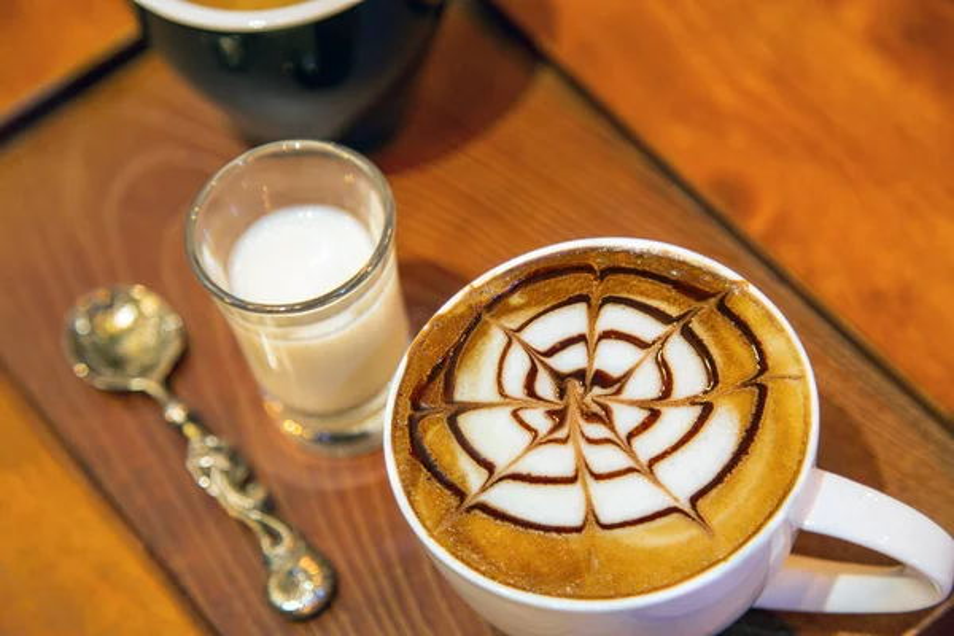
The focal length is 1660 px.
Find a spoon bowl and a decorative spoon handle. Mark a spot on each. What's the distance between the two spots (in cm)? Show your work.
Spoon bowl: at (123, 337), depth ~ 44.9 cm
Decorative spoon handle: at (248, 508), depth ~ 42.1 cm
Difference across the image ~ 5.7 cm
Depth difference = 44.9 - 42.1 = 2.8 cm
Distance = sqrt(difference across the image**2 + depth difference**2) = sqrt(5.7**2 + 2.8**2) = 6.4 cm
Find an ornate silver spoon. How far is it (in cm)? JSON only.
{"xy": [143, 364], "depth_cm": 44.5}
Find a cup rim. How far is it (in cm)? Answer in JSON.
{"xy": [625, 600], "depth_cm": 34.1}
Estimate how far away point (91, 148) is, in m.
0.481
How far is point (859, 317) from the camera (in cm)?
42.8
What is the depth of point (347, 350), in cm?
41.5
